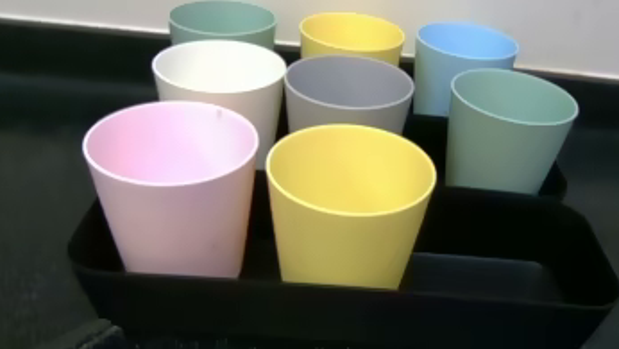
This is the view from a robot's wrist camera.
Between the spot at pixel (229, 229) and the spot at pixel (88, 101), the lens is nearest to the spot at pixel (229, 229).
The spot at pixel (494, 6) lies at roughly 17.7 inches from the camera.
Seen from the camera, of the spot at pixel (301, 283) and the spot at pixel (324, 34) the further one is the spot at pixel (324, 34).
